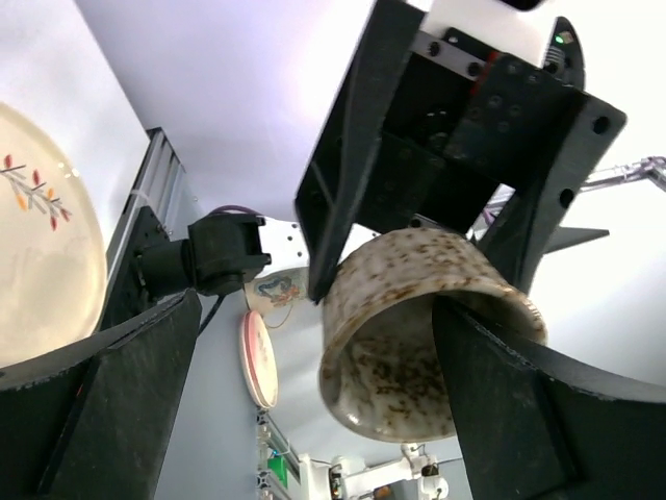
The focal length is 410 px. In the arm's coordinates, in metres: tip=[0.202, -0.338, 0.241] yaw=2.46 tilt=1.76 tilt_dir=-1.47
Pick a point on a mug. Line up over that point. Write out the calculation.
Mug: pixel (382, 388)
Spot straight below the gripper: (315, 301)
Offset right in the picture ≈ 0.037 m
Offset up in the picture ≈ -0.002 m
Picture right, in the arm's axes = (cos(yaw), sin(yaw)) = (cos(2.46), sin(2.46)) = (-0.777, 0.630)
Picture up, in the arm's axes = (-sin(yaw), cos(yaw)) = (-0.630, -0.777)
Move = offset right · picture right + offset up · picture up = 0.037 · (-0.777, 0.630) + (-0.002) · (-0.630, -0.777) = (-0.027, 0.025) m
Target = tip + move = (0.202, -0.338) + (-0.027, 0.025) = (0.175, -0.313) m
Length of the move = √((-0.027)² + 0.025²) = 0.037 m
Already lined up (within 0.02 m)? 0.037 ≥ 0.02, so no
